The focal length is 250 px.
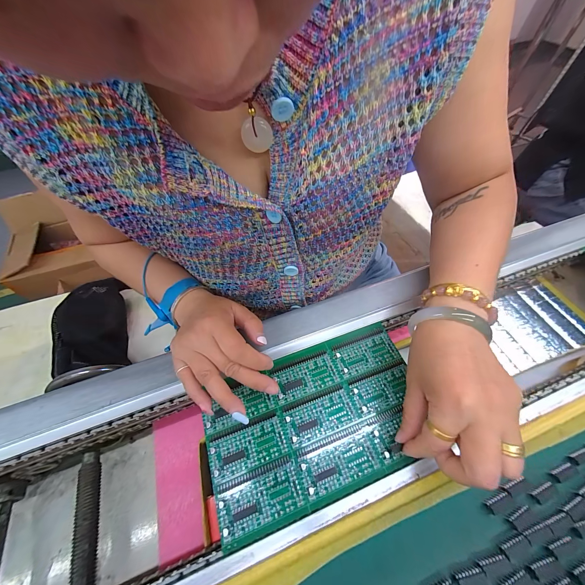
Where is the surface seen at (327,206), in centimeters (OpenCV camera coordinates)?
(3.3, -8.3, 23.8)

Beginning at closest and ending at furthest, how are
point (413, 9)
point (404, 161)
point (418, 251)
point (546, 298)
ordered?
point (413, 9) < point (404, 161) < point (546, 298) < point (418, 251)

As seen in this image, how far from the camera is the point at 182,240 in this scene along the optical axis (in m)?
0.252

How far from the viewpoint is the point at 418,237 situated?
2.383ft

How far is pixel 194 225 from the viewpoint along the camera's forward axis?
23.0 cm

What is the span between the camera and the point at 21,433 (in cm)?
22.2

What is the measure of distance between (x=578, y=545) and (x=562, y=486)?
0.109 ft

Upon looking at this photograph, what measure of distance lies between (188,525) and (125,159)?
357 millimetres

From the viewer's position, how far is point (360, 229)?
27.0 centimetres

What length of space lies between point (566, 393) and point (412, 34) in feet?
1.110

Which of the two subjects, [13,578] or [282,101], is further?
[13,578]

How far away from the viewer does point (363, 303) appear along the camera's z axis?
0.958 feet

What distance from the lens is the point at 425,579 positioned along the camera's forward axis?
16.7cm

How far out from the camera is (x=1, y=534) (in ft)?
0.814

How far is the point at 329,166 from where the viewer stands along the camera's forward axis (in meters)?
0.217

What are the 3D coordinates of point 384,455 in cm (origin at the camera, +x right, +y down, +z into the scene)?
(8.0, 14.1, 21.5)

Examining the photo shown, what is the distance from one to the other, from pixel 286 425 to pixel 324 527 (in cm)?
7.5

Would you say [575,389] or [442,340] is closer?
[442,340]

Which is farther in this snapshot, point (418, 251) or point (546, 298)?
point (418, 251)

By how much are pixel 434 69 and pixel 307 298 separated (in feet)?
0.797

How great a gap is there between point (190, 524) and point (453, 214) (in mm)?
442

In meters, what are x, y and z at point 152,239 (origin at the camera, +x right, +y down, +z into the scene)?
(-0.152, -0.058, 0.269)

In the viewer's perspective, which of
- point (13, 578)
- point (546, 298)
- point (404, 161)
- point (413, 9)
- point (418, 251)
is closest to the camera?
point (413, 9)
